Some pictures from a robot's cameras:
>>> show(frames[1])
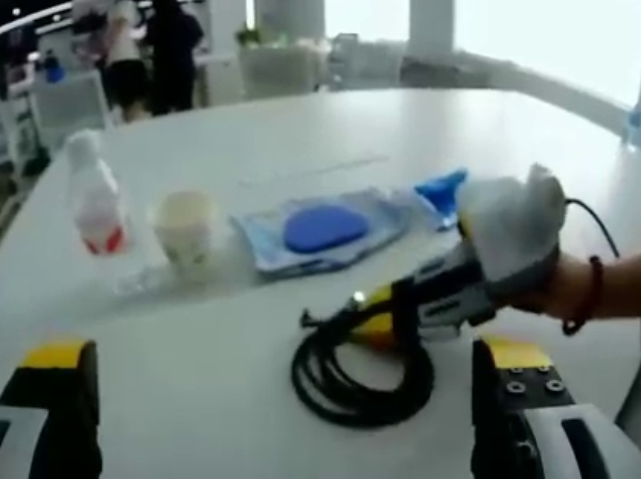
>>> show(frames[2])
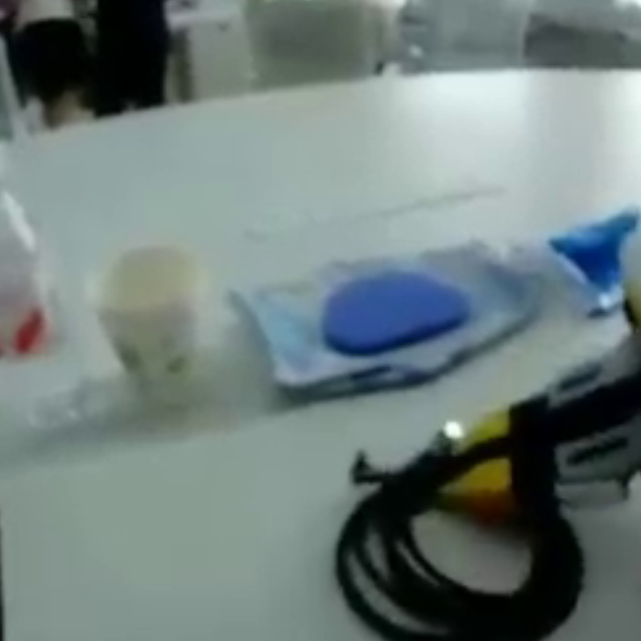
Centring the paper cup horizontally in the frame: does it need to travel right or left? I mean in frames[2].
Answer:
Right
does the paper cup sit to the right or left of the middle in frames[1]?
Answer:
Left
